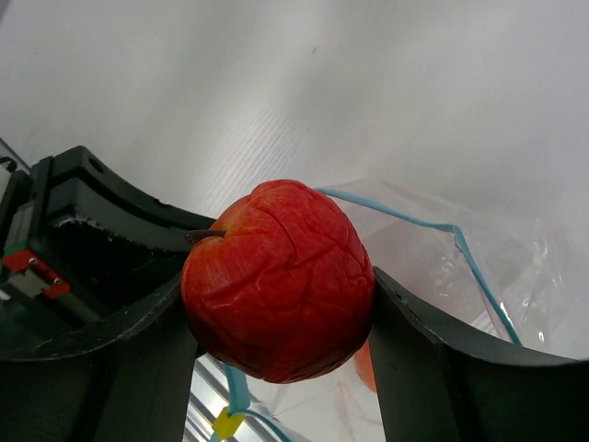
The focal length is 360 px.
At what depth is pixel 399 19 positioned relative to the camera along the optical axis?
0.905 feet

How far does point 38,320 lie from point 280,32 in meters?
0.282

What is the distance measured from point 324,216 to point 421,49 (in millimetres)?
227

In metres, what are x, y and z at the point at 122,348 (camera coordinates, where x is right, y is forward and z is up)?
(-0.034, 0.071, -0.025)

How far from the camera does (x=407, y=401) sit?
9.3 centimetres

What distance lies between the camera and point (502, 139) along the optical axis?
0.257 meters

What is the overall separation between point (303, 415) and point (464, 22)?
1.112ft

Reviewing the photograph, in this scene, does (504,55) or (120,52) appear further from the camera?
(120,52)

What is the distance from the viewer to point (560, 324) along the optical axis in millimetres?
250

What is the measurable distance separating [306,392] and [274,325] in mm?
243

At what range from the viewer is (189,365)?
0.382 feet

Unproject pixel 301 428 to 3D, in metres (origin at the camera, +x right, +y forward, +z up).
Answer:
(0.006, 0.312, -0.178)

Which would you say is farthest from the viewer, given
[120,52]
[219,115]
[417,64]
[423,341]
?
[120,52]

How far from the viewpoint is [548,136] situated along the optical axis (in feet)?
0.816

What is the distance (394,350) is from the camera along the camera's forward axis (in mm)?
104

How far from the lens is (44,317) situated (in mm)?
112

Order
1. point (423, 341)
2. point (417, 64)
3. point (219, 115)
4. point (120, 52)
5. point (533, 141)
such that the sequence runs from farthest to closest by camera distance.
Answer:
point (120, 52) → point (219, 115) → point (417, 64) → point (533, 141) → point (423, 341)

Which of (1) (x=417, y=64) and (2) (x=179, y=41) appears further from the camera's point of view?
(2) (x=179, y=41)

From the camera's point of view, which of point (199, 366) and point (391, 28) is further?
point (199, 366)

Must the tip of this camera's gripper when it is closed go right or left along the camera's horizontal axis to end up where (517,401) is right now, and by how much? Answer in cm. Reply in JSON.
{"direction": "right", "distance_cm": 3.6}

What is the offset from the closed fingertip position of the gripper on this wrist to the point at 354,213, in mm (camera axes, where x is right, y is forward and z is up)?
(52, 143, 29)

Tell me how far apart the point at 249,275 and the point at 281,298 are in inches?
0.41

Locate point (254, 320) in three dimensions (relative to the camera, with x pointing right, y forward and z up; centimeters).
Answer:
(-1.1, 9.6, -2.6)

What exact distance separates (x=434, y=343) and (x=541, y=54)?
0.871 feet

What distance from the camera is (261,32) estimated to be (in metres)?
0.310

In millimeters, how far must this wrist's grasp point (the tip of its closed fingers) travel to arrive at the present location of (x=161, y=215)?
59

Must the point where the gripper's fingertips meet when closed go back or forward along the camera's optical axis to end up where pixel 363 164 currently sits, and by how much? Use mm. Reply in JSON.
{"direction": "forward", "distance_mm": 139}
